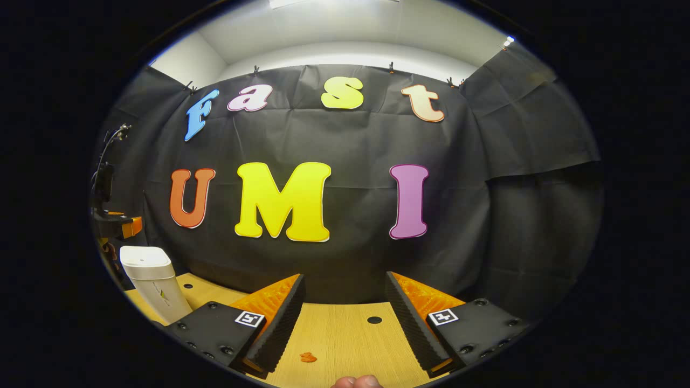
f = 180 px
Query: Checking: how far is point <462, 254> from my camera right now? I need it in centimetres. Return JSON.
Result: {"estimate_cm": 58.9}
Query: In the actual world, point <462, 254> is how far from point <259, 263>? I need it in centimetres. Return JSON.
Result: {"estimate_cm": 82.3}
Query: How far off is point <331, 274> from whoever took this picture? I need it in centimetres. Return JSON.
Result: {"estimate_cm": 55.6}
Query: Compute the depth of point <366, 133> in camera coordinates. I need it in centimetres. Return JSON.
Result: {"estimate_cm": 62.0}
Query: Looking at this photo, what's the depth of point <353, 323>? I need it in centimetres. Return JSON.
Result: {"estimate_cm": 46.8}
